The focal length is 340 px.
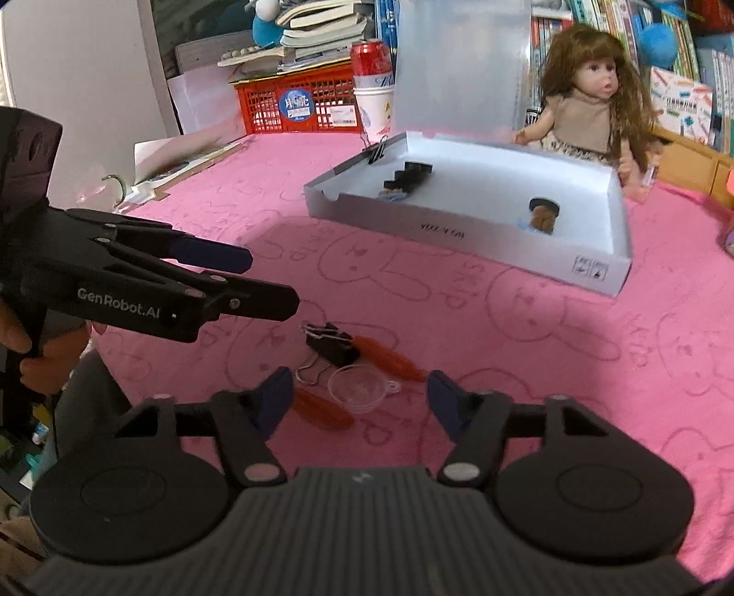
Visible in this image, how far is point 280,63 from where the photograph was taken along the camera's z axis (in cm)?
60.5

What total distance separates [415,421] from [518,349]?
0.257 feet

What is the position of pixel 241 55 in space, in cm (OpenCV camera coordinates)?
(-27.2, -52.7, 59.0)

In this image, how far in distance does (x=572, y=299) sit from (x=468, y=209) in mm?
145

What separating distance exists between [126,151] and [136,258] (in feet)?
2.073

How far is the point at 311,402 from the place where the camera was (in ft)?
0.563

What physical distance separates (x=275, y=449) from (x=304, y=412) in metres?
0.026

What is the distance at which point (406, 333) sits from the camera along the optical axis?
21.1 cm

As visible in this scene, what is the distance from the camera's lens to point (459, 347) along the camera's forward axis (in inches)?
7.79

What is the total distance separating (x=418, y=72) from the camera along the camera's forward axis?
1.532 ft

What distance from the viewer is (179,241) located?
19.6cm

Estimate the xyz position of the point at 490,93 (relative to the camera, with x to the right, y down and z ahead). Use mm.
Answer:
(188, -296, 419)

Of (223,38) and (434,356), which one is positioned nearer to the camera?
(434,356)

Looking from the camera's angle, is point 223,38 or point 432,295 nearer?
point 432,295

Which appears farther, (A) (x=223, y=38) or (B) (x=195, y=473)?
(A) (x=223, y=38)

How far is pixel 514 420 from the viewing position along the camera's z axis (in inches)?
3.06

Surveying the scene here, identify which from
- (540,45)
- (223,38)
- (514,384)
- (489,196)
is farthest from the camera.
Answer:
(223,38)

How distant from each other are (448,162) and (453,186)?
76 mm

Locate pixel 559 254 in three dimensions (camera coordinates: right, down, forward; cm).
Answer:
(14.0, -2.7, 21.4)

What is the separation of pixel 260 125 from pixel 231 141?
0.082m

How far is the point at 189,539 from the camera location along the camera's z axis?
0.036 meters

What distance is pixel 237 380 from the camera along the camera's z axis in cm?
19.6

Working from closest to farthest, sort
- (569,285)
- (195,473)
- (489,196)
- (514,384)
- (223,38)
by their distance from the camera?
(195,473) → (514,384) → (569,285) → (489,196) → (223,38)
